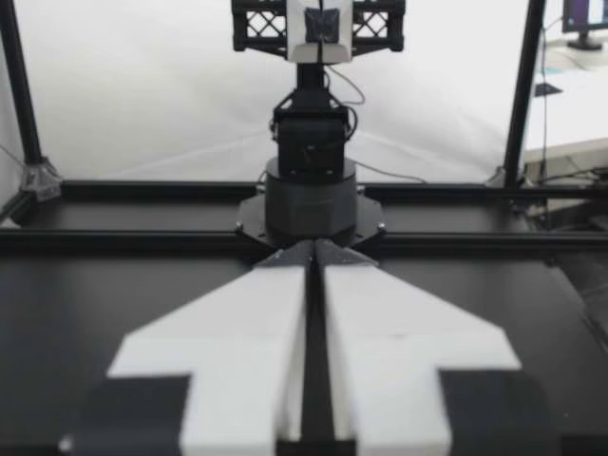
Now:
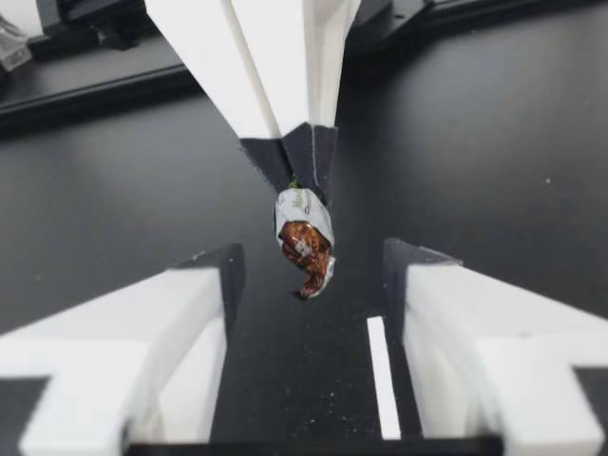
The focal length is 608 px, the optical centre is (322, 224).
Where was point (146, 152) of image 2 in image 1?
[148, 292]
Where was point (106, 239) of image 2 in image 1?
[106, 351]
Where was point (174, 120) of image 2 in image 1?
[174, 272]
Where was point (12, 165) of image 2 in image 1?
[33, 278]
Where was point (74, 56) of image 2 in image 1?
[98, 203]
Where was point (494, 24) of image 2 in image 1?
[425, 257]
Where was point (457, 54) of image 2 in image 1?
[395, 273]
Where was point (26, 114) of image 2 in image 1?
[52, 240]
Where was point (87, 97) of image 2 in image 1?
[107, 238]
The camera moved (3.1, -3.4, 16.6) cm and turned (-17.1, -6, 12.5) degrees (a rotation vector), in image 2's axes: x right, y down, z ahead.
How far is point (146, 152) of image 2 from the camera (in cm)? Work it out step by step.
Match in image 1: (148, 292)
Lens distortion: small
Without the rotation = (148, 292) rotated by (17.1, 6, -12.5) degrees = (213, 140)
Shift in x = 213 - 146 = 67 px
Pixels from centre = 213 - 322 = -109 px
Depth = (focal length * move right - pixels from centre * move ahead) / shift = (608 * 3.1 - (-109) * 16.6) / 67 = (1884.8 - (-1809.4)) / 67 = 3694.2 / 67 = 55.1 cm
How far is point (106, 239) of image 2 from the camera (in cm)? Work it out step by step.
Match in image 1: (106, 351)
Lens distortion: small
Without the rotation = (106, 351) rotated by (17.1, 6, -12.5) degrees = (191, 202)
Shift in x = 191 - 106 = 85 px
Pixels from centre = 191 - 322 = -131 px
Depth = (focal length * move right - pixels from centre * move ahead) / shift = (608 * 3.1 - (-131) * 16.6) / 85 = (1884.8 - (-2174.6)) / 85 = 4059.4 / 85 = 47.8 cm
